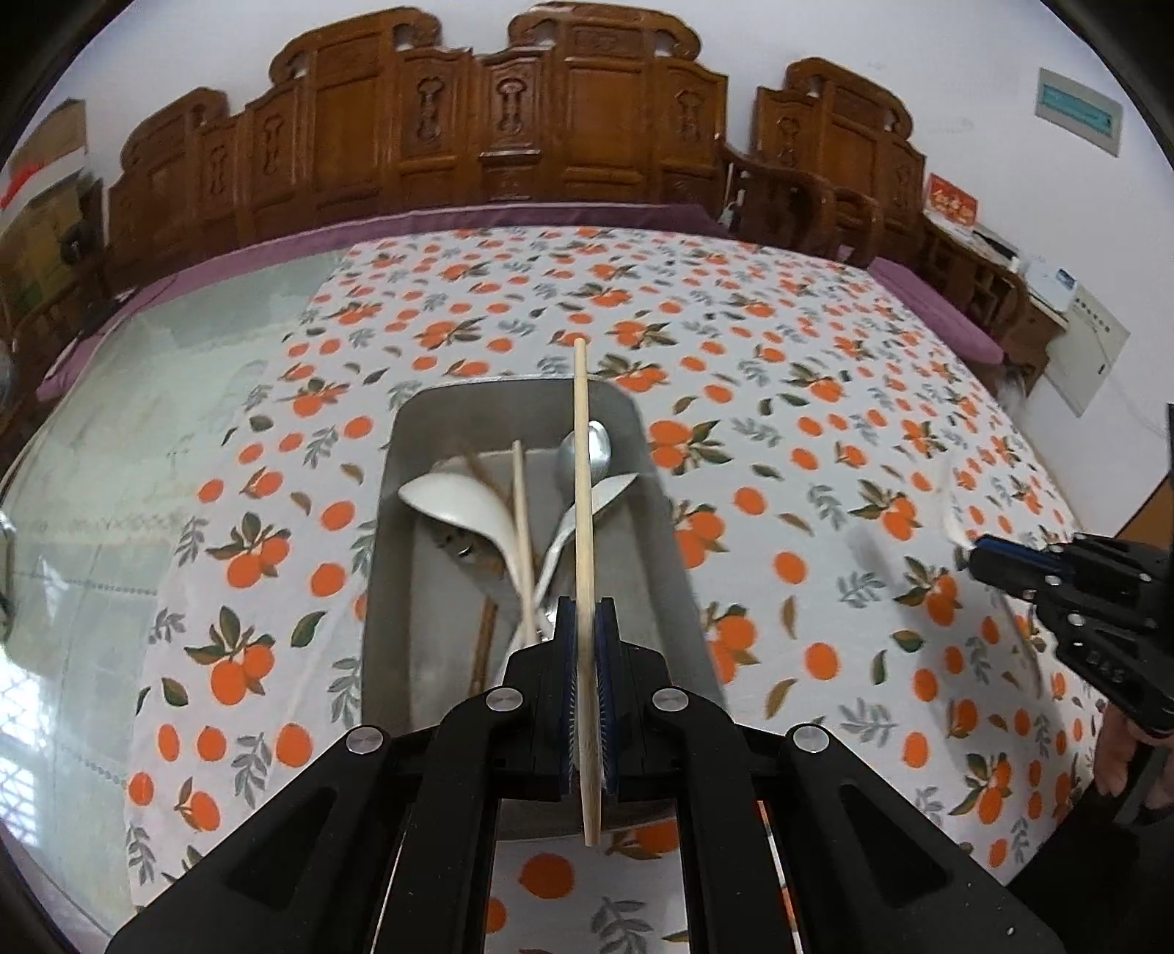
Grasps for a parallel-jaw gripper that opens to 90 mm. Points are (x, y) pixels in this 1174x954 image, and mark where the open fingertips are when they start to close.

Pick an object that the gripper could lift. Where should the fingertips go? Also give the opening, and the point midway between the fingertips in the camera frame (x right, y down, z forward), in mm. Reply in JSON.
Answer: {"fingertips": [[537, 798], [540, 863]], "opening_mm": 26, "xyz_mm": [-17, 119, 130]}

